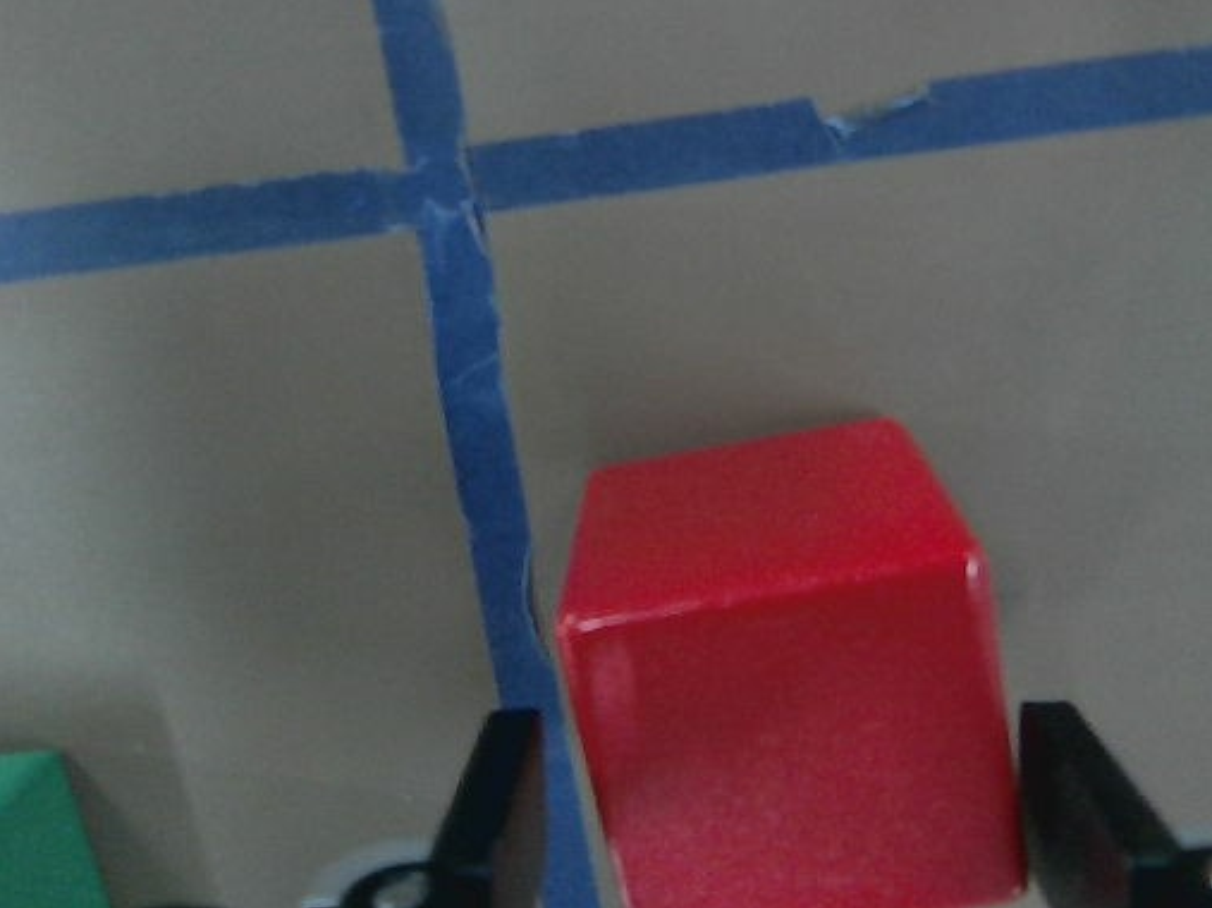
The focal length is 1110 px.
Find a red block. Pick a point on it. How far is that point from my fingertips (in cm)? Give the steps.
Where the fingertips would meet: at (775, 756), depth ≈ 16.0 cm
Red block: at (775, 629), depth ≈ 12.5 cm
Ahead = object depth - fingertip depth = 12.5 - 16.0 = -3.5 cm
Right of the fingertips ≈ -0.3 cm
Down from the fingertips ≈ -2.7 cm
Straight-line distance = √(ahead² + right² + down²) = √((-3.5)² + (-0.3)² + (-2.7)²) = 4.4 cm
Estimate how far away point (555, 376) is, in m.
0.168
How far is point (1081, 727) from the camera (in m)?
0.137
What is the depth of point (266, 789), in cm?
18.5
